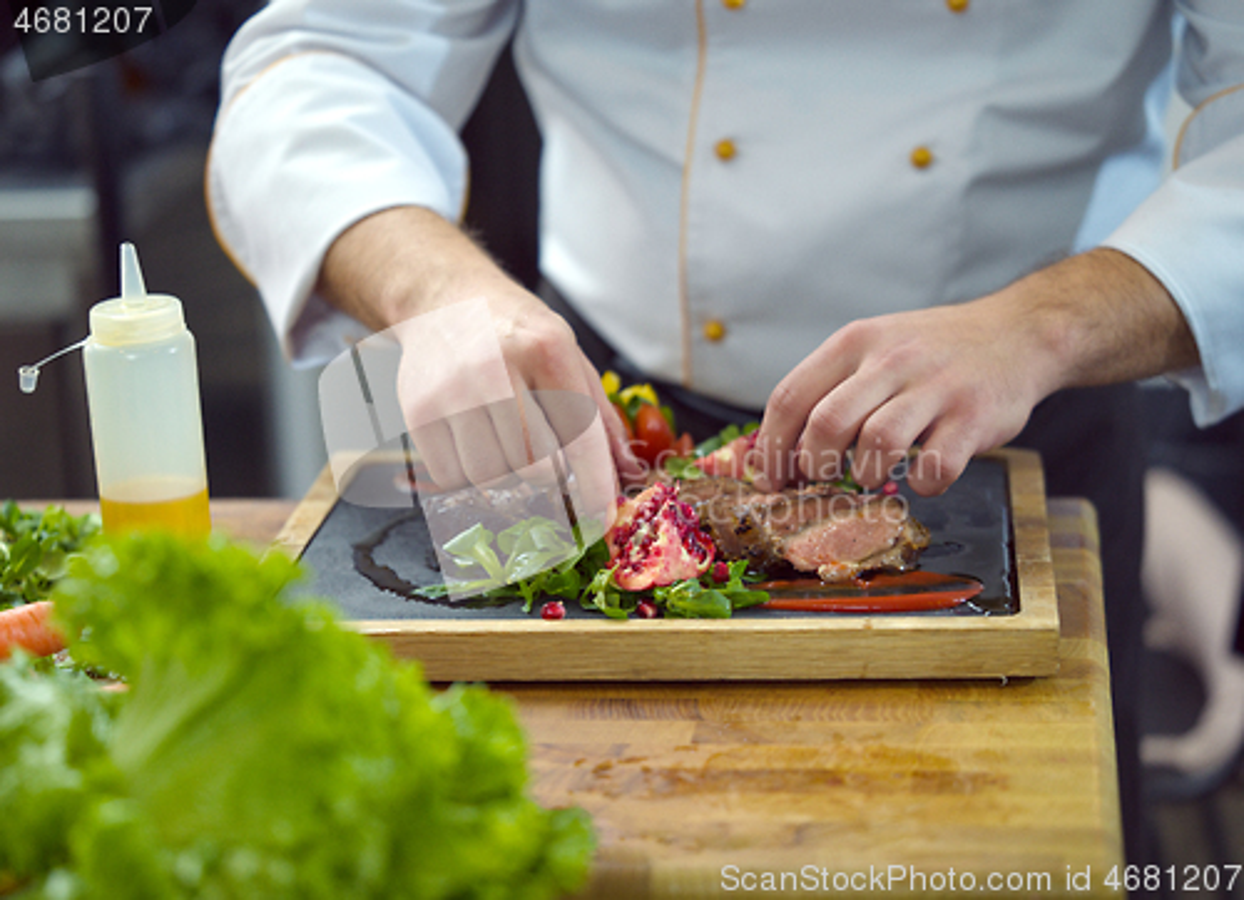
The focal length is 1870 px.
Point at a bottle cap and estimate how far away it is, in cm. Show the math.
Location: (135, 312)
Edge pixels: (90, 331), (175, 297)
Size in pixels = sqrt((175 - 90)^2 + (331 - 297)^2) = 92 px
True size ≈ 4.5 cm
Depth = focal length * true size / size in pixels = 1870 * 4.5 / 92 = 91.5 cm
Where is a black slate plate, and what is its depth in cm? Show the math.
Location: (406, 555)
Edge pixels: (307, 560), (1008, 545)
Size in pixels = sqrt((1008 - 307)^2 + (560 - 545)^2) = 701 px
True size ≈ 38.8 cm
Depth = focal length * true size / size in pixels = 1870 * 38.8 / 701 = 103.5 cm
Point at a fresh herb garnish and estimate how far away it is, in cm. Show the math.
Location: (578, 575)
Edge pixels: (446, 550), (762, 602)
Size in pixels = sqrt((762 - 446)^2 + (602 - 550)^2) = 320 px
True size ≈ 16.7 cm
Depth = focal length * true size / size in pixels = 1870 * 16.7 / 320 = 97.6 cm
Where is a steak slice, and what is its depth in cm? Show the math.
Location: (807, 528)
Edge pixels: (680, 495), (926, 545)
Size in pixels = sqrt((926 - 680)^2 + (545 - 495)^2) = 251 px
True size ≈ 13.5 cm
Depth = focal length * true size / size in pixels = 1870 * 13.5 / 251 = 100.6 cm
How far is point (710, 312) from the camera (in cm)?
117.4
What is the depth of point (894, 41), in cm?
111.1
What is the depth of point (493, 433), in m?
0.99
